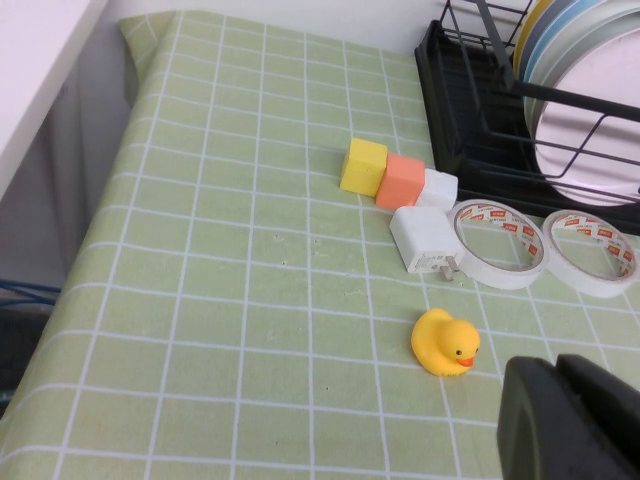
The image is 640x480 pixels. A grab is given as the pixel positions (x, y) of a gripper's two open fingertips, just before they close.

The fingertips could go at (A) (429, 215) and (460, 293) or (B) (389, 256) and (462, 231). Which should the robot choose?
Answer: A

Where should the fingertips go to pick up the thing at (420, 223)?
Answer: [[392, 212], [465, 276]]

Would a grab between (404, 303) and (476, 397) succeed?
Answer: Yes

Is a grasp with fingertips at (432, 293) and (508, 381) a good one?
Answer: No

